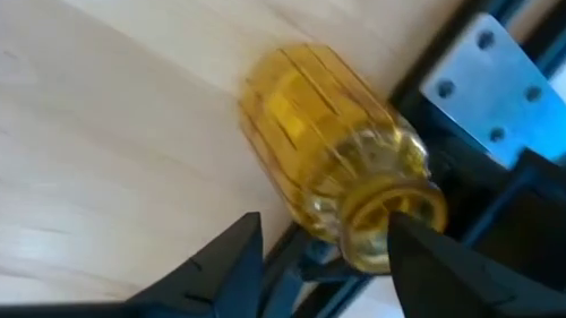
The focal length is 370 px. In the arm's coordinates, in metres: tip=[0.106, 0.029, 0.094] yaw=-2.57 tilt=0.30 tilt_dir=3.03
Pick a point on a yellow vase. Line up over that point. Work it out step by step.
Yellow vase: pixel (341, 151)
Where the gripper would land: (312, 203)
Error right in the picture ≈ 0.011 m
Error up in the picture ≈ 0.015 m
Picture right, in the arm's axes = (cos(yaw), sin(yaw)) = (cos(-2.57), sin(-2.57)) = (-0.841, -0.541)
Picture up, in the arm's axes = (-sin(yaw), cos(yaw)) = (0.541, -0.841)
Move = error right · picture right + error up · picture up = 0.011 · (-0.841, -0.541) + 0.015 · (0.541, -0.841) = (-0.001, -0.019) m
Goal = tip + move = (0.106, 0.029) + (-0.001, -0.019) = (0.105, 0.010) m
Distance to move = √((-0.001)² + (-0.019)²) = 0.019 m
Lined up already (within 0.02 m)? 0.019 < 0.02, so yes
